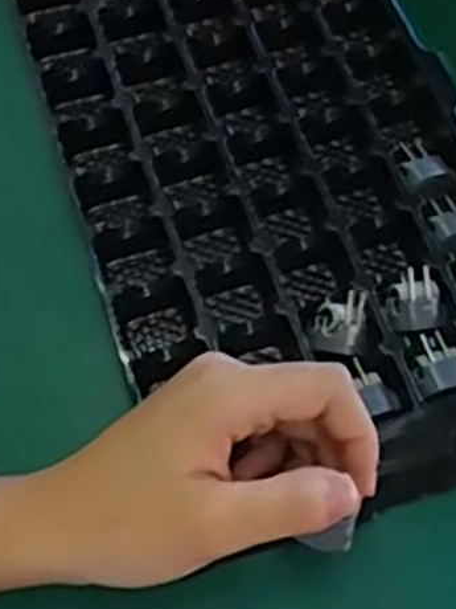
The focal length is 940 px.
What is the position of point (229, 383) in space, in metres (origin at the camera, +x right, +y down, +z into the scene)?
(0.001, 0.027, 0.330)

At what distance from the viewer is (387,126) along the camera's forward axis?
1.596 feet

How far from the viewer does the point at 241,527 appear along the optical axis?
321mm

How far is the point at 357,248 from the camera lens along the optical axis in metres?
0.46

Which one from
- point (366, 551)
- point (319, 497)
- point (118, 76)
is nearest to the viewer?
point (319, 497)

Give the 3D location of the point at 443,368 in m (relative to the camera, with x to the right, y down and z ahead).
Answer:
(0.096, 0.028, 0.416)

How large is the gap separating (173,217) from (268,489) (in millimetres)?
168

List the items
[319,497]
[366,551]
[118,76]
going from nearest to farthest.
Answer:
[319,497] → [366,551] → [118,76]

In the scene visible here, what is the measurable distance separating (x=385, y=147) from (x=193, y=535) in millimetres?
223

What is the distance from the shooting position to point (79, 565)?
1.096 ft

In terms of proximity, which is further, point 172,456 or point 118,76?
point 118,76

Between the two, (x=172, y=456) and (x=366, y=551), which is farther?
(x=366, y=551)

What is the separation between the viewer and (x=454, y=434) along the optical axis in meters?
0.39

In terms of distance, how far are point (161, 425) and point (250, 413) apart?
3.1cm

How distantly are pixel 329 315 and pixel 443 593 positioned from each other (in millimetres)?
126

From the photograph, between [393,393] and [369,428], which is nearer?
[369,428]

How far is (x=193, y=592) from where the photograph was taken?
1.290 feet

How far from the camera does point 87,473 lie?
1.103 feet

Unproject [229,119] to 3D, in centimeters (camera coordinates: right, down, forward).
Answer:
(0.1, -9.8, 49.4)

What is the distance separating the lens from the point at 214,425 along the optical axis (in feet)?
1.07

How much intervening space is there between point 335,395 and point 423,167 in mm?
168

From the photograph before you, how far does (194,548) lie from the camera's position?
0.32 m

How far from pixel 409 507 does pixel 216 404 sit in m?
0.13
